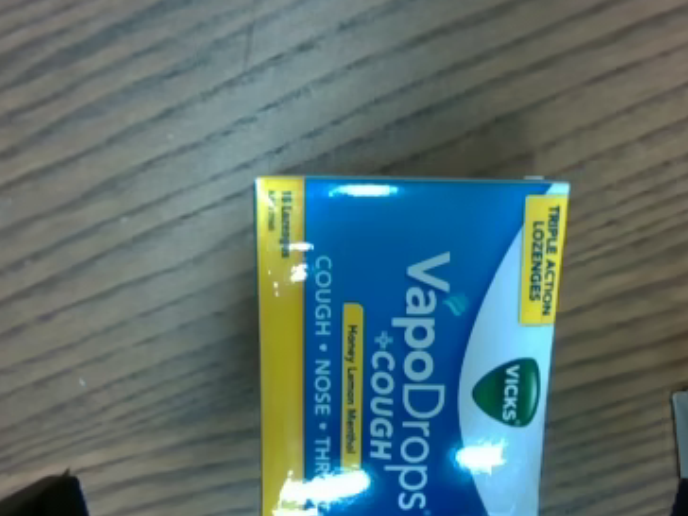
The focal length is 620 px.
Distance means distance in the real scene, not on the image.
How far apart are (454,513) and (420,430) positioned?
0.093 feet

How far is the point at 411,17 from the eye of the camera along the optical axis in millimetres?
176

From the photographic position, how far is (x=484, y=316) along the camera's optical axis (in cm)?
15.8

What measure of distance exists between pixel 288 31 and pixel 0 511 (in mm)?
140

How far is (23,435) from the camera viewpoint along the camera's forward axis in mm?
196

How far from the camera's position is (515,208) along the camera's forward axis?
0.510ft

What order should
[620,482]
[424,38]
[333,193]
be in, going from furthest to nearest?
[620,482], [424,38], [333,193]

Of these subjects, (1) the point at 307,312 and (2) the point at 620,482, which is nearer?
(1) the point at 307,312

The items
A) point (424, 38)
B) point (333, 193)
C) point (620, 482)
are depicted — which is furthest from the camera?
point (620, 482)

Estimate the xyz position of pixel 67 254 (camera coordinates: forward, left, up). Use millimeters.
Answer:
(187, 83, 1)

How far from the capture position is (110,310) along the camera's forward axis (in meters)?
0.190

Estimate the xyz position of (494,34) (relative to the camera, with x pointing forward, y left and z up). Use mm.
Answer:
(176, -43, 64)

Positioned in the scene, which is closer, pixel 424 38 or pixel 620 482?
pixel 424 38

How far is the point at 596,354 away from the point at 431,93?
9.6 centimetres

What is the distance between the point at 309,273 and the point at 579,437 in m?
0.109

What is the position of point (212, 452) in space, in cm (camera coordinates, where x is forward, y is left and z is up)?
(19.7, 4.2, -6.3)

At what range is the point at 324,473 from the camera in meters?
0.167

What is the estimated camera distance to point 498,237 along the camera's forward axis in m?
0.156

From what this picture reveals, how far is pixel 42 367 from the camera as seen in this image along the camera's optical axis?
193 mm

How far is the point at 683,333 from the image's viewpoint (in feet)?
0.623

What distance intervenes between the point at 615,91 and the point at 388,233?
0.274 feet
